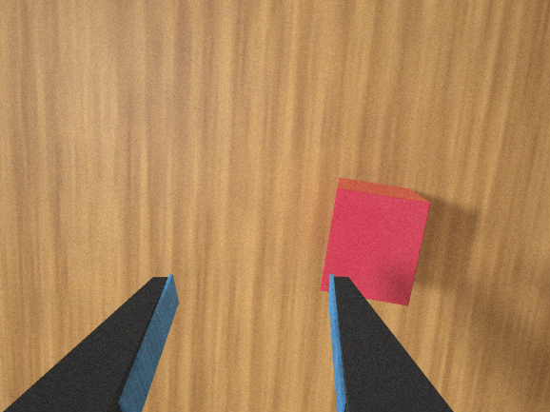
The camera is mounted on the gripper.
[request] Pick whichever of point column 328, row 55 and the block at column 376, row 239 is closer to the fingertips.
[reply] block at column 376, row 239
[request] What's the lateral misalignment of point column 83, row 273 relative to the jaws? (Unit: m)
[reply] 0.116 to the left
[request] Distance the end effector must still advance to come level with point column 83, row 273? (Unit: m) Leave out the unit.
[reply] 0.124
